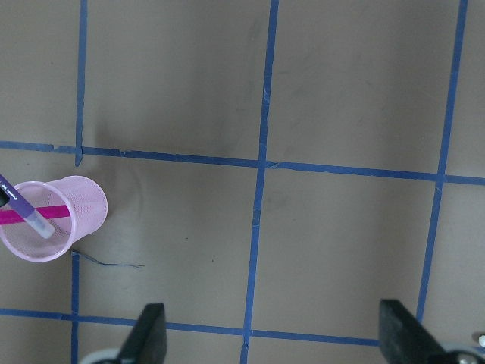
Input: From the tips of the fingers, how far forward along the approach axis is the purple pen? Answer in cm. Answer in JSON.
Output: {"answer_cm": 19.2}
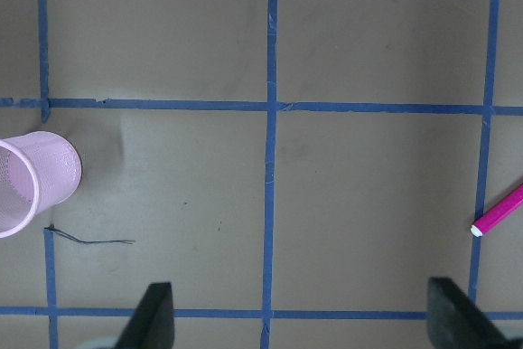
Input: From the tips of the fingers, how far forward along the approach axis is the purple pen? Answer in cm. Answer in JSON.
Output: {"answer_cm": 30.0}
